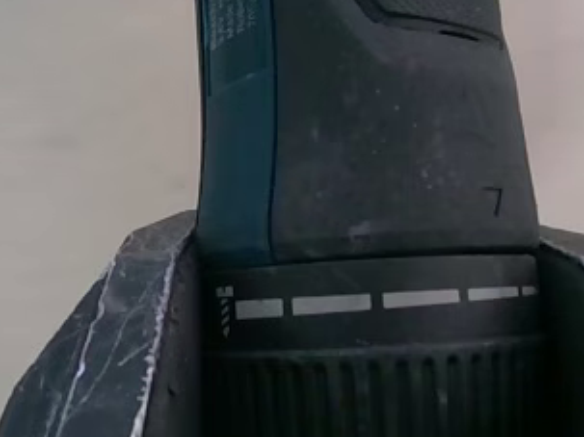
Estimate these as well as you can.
Operator: distance from camera to the surface at (263, 193)? No need to be exact. Don't use digits.
Robot: eight centimetres
Operator: distance from camera to the surface at (297, 424)? No need to be exact. Don't use digits.
Robot: seven centimetres
Operator: distance from camera to the surface at (509, 112)? No need to be exact. Don't use digits.
Robot: eight centimetres
Operator: distance from camera to the surface at (561, 270)? No need to be exact. Don't use digits.
Robot: eight centimetres
Operator: distance from camera to the surface at (552, 362)? No need to be exact. Don't use digits.
Robot: eight centimetres
